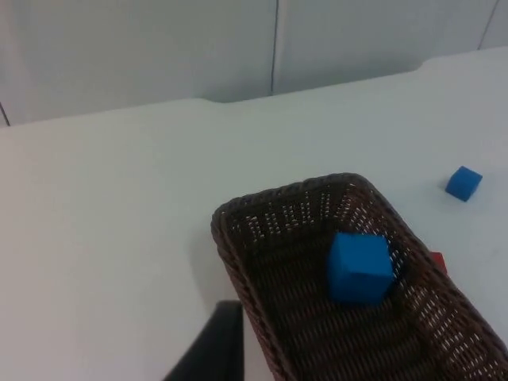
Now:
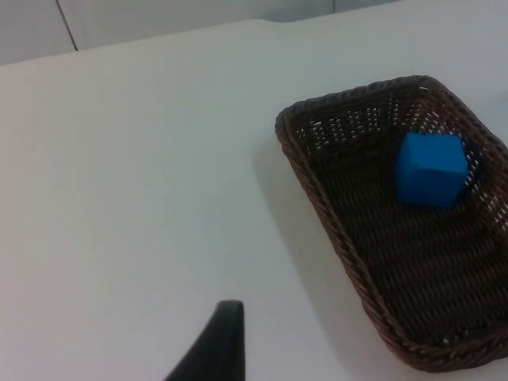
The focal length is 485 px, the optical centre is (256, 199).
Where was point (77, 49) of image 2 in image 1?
[9, 124]
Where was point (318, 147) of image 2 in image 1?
[254, 240]
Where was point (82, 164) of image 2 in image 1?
[10, 256]
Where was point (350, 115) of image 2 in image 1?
[285, 210]
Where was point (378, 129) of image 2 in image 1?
[311, 222]
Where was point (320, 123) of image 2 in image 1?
[255, 218]
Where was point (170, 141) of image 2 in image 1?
[105, 230]
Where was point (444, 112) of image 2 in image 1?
[372, 210]
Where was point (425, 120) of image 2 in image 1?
[355, 214]
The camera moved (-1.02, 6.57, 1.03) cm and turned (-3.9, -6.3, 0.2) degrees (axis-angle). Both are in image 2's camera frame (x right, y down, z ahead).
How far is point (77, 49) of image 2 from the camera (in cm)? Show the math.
Match in image 1: (9, 124)
Lens distortion: small
Without the rotation = (9, 124) rotated by (3.9, 6.3, -0.2) degrees = (70, 95)
Disparity in y = 95 − 49 = 46 px
Pixels from centre = 95 − 199 = -104 px
Depth = (focal length × move down − pixels from centre × move ahead) ÷ disparity = (485 × 6.57 − (-104) × 1.03) ÷ 46 = (3186.45 − (-107.12)) ÷ 46 = 3293.57 ÷ 46 = 71.6 cm
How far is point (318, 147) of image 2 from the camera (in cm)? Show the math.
Match in image 1: (254, 240)
Lens distortion: small
Without the rotation = (254, 240) rotated by (3.9, 6.3, -0.2) degrees = (308, 207)
Disparity in y = 207 − 147 = 60 px
Pixels from centre = 207 − 199 = 8 px
Depth = (focal length × move down − pixels from centre × move ahead) ÷ disparity = (485 × 6.57 − 8 × 1.03) ÷ 60 = (3186.45 − 8.24) ÷ 60 = 3178.21 ÷ 60 = 53.0 cm
